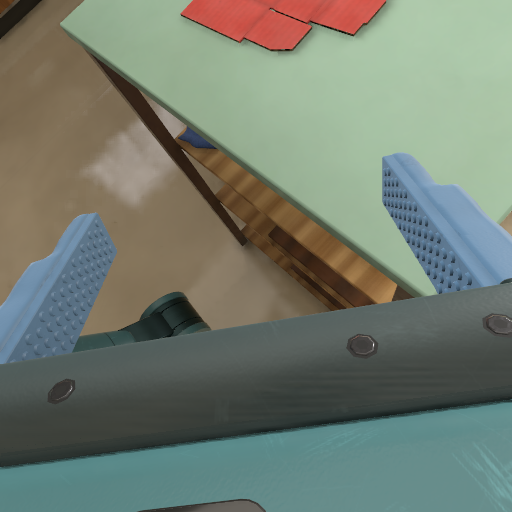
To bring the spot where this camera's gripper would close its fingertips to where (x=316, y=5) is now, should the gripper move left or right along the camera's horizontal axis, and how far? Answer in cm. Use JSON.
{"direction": "right", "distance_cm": 6.9}

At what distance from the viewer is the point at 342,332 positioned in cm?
6.2

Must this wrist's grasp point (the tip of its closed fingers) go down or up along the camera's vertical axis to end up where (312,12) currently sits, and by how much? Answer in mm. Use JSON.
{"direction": "up", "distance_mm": 233}

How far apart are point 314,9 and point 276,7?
0.141 feet

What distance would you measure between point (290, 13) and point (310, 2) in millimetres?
23

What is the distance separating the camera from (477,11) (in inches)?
13.71

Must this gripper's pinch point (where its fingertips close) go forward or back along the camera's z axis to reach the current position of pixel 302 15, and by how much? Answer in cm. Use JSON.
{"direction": "forward", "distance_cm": 24.5}

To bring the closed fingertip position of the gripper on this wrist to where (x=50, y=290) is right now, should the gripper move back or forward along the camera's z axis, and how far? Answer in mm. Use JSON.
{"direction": "back", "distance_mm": 38}

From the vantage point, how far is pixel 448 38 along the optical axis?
0.346 m

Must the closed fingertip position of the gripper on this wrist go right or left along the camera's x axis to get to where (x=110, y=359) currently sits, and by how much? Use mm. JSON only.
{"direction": "left", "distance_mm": 20}

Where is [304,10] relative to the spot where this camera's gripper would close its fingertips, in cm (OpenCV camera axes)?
(5.7, -23.7, 24.6)

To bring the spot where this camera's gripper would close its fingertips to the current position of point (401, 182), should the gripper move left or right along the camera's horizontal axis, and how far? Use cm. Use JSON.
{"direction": "right", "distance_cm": 5.3}

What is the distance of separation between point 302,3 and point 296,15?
0.055 ft

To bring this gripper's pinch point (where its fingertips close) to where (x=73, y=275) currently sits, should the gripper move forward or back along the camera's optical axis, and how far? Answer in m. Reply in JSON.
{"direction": "back", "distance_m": 0.026}

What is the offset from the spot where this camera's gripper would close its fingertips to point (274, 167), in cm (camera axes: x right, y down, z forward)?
(2.3, -6.1, 19.5)

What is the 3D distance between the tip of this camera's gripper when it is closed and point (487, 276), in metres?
0.092

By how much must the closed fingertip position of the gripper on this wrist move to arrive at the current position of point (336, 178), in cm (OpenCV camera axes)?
(7.6, -4.7, 17.6)

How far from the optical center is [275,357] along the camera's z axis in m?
0.061

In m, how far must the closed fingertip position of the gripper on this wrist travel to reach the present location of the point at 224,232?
1.109

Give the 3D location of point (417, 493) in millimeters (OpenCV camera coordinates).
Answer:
(18, 26, 42)
